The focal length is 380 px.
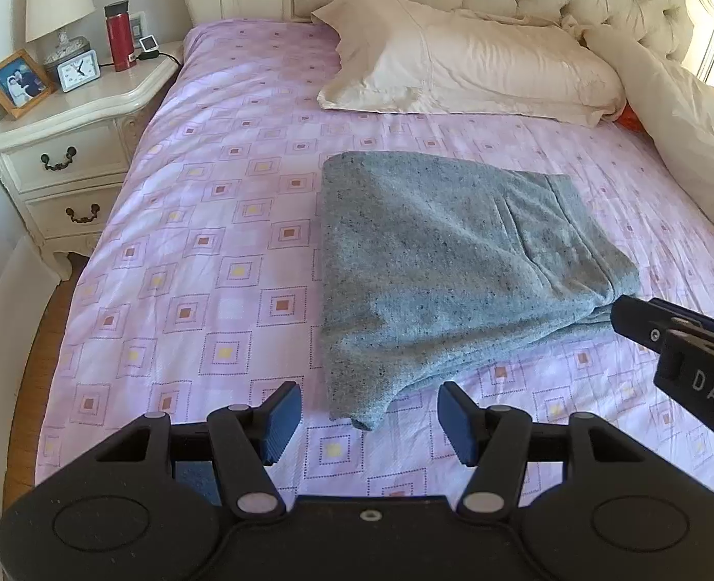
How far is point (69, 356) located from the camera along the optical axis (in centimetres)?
25.3

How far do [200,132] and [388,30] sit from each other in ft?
1.068

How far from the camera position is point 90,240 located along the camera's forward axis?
83.9 cm

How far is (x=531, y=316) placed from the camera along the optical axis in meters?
0.268

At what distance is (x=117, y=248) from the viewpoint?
0.325 m

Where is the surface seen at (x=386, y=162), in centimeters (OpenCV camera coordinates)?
(2.8, -12.5, 35.9)

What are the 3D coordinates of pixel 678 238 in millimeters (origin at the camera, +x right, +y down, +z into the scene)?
(441, -78, 385)

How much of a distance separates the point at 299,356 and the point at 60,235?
96.4 centimetres

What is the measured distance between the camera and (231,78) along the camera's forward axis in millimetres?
562

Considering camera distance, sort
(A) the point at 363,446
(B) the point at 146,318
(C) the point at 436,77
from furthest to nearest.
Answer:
1. (C) the point at 436,77
2. (B) the point at 146,318
3. (A) the point at 363,446

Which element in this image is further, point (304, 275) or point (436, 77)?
point (436, 77)

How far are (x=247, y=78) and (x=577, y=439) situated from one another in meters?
0.672

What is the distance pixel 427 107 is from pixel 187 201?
353 millimetres

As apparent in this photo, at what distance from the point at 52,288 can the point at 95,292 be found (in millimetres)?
953

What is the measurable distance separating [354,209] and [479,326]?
14.4 cm

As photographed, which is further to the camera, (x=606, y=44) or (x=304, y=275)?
(x=606, y=44)

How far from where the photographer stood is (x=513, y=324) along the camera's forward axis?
26.5 centimetres

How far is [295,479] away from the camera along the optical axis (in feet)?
0.686

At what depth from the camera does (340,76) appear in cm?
54.0

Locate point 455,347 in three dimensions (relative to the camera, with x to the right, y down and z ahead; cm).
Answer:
(6.6, 3.8, 24.9)

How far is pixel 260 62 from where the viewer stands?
2.005 ft

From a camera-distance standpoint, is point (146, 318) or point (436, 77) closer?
point (146, 318)

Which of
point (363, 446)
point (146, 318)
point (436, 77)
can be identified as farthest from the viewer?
point (436, 77)
